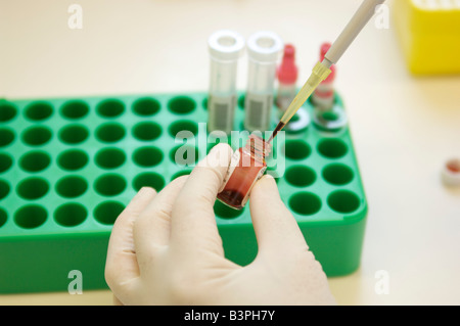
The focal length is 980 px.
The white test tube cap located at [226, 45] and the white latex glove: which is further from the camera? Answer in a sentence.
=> Measured from the camera, the farther of the white test tube cap located at [226, 45] and the white latex glove is the white test tube cap.
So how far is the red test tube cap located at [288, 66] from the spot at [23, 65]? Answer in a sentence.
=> The direct distance between the red test tube cap located at [288, 66] and the spot at [23, 65] works out to 0.191 m.
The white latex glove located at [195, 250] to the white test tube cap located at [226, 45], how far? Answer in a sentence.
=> The direct distance between the white latex glove located at [195, 250] and the white test tube cap located at [226, 45] works out to 0.135 m.
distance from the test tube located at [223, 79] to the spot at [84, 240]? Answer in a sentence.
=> The test tube located at [223, 79] and the spot at [84, 240] are 0.117 m apart.
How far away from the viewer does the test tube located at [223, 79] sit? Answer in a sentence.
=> The range from the camera to the test tube located at [223, 79] is 0.537 m.
